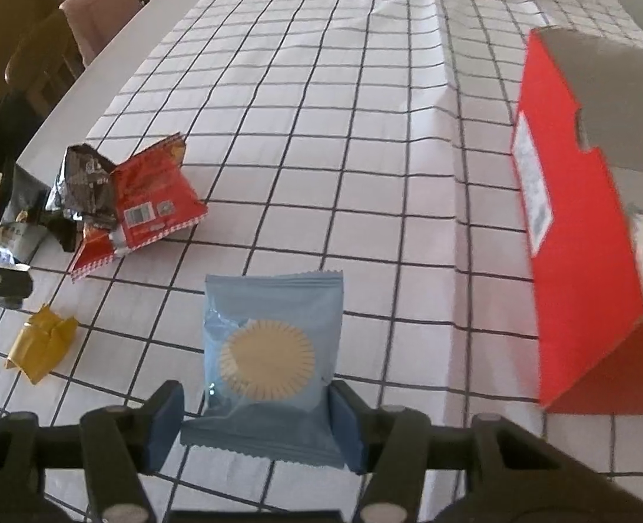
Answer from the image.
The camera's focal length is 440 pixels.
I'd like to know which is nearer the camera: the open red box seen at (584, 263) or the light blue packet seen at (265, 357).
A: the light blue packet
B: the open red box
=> A
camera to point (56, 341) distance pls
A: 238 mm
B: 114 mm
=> A
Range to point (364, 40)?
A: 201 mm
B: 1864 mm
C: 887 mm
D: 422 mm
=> D
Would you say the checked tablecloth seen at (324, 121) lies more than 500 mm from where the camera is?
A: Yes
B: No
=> B
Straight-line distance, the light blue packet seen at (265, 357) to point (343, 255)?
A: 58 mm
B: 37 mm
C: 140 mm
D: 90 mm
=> C
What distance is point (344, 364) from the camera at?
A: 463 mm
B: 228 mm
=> B
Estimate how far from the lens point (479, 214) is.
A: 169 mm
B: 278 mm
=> B
